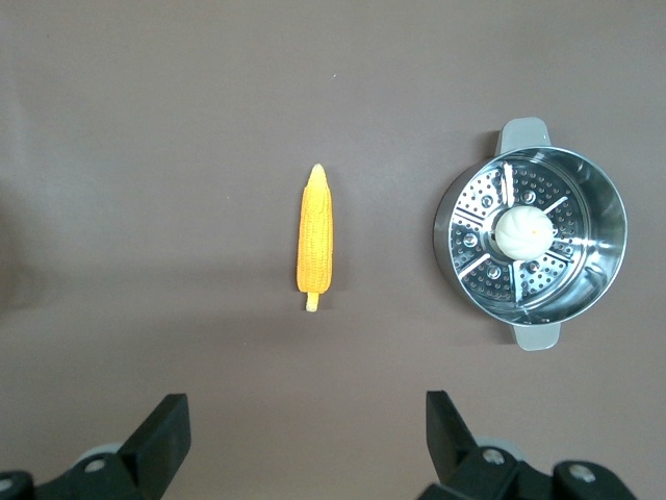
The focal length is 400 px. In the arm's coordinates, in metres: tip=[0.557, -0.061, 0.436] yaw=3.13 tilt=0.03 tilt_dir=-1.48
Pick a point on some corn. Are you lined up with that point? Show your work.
Corn: pixel (315, 234)
Spot straight below the gripper: (326, 271)
Gap right in the image ≈ -0.013 m
Gap up in the image ≈ 0.051 m
Image right, in the arm's axes = (cos(yaw), sin(yaw)) = (cos(3.13), sin(3.13)) = (-1.000, 0.012)
Image up, in the arm's axes = (-sin(yaw), cos(yaw)) = (-0.012, -1.000)
Move = gap right × image right + gap up × image up = -0.013 × (-1.000, 0.012) + 0.051 × (-0.012, -1.000) = (0.012, -0.051) m
Target = tip + move = (0.557, -0.061) + (0.012, -0.051) = (0.569, -0.112) m
Distance to move = √(0.012² + (-0.051)²) = 0.052 m
Lined up (within 0.02 m)? 0.052 ≥ 0.02, so no
